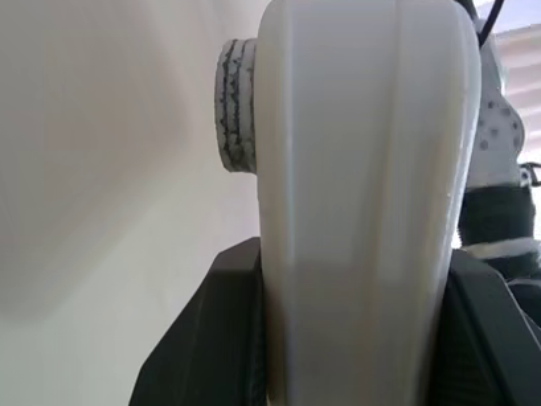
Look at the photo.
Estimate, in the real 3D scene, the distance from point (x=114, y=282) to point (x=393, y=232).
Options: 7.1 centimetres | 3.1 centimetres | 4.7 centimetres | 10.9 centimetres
10.9 centimetres
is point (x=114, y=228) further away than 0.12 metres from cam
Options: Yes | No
Yes
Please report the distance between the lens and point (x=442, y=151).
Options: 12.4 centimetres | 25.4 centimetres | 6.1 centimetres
6.1 centimetres
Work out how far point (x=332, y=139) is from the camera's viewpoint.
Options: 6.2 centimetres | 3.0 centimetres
6.2 centimetres
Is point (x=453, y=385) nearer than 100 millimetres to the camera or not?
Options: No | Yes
Yes
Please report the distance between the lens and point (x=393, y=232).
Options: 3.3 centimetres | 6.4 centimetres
6.4 centimetres
